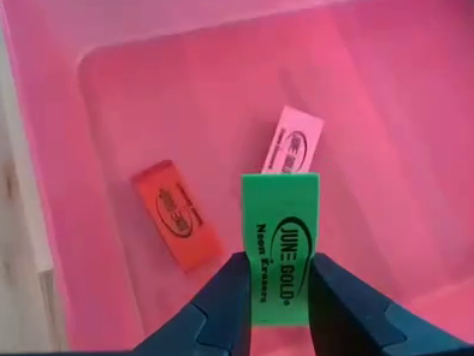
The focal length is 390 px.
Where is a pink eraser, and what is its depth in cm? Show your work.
Position in the image: (298, 130)
Edge pixels: (273, 139), (313, 152)
Size in pixels = √((313 - 273)² + (152 - 139)²) = 42 px
Actual size ≈ 2.0 cm
Distance = focal length · actual size / size in pixels = 390 · 2.0 / 42 = 18.6 cm
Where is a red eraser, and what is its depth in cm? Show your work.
Position in the image: (188, 233)
Edge pixels: (150, 168), (204, 261)
Size in pixels = √((204 - 150)² + (261 - 168)²) = 108 px
Actual size ≈ 4.9 cm
Distance = focal length · actual size / size in pixels = 390 · 4.9 / 108 = 17.7 cm
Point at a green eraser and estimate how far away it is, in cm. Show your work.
Position in the image: (279, 195)
Edge pixels: (246, 249), (314, 249)
Size in pixels = 314 - 246 = 68 px
Actual size ≈ 1.7 cm
Distance = focal length · actual size / size in pixels = 390 · 1.7 / 68 = 9.8 cm
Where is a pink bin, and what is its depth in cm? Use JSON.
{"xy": [161, 70], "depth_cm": 19.7}
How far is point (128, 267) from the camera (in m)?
0.169
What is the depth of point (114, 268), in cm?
16.8
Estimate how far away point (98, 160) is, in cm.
18.0
